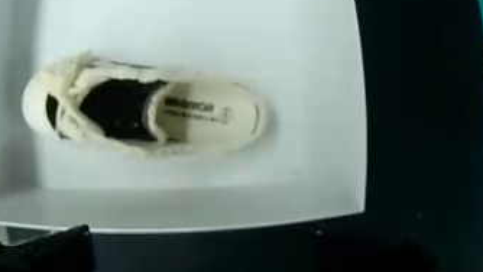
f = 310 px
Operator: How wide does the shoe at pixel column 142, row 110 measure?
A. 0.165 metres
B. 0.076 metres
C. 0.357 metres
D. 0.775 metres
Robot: B.
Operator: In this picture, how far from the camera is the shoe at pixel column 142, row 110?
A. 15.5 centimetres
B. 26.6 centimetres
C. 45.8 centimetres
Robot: B.
